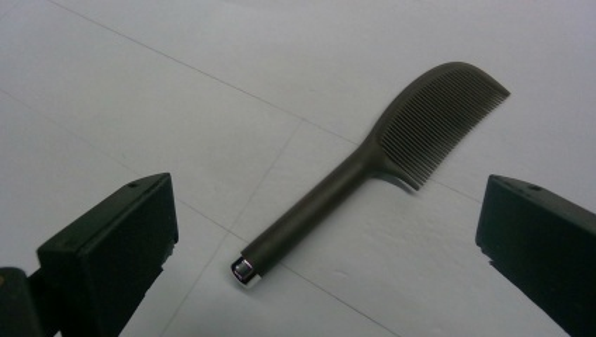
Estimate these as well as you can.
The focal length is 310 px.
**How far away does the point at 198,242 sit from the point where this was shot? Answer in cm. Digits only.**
19.2

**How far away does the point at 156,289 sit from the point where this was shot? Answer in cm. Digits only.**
18.3

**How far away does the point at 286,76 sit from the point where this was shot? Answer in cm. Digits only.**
23.1

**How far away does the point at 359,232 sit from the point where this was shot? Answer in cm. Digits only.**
18.6

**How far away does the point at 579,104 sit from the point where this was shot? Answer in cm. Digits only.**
20.4

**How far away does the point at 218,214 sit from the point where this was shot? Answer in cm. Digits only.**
19.7

